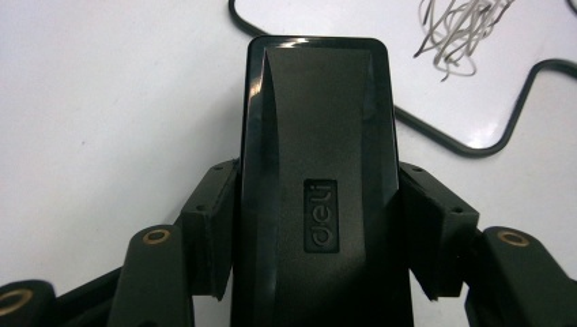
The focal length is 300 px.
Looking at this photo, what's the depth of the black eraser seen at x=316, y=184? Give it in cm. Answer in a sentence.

Relative to the camera, the black eraser seen at x=316, y=184 sits at a depth of 7.9cm.

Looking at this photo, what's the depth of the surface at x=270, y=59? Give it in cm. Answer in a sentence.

The surface at x=270, y=59 is at a depth of 8.8cm.

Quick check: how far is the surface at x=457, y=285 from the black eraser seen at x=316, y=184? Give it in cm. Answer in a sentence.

The estimated distance from the black eraser seen at x=316, y=184 to the surface at x=457, y=285 is 4.0cm.

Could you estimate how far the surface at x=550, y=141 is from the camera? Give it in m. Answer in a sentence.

In this image, the depth of the surface at x=550, y=141 is roughly 0.146m.

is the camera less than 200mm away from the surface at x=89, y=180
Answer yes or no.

Yes

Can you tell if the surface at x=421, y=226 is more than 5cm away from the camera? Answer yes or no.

Yes

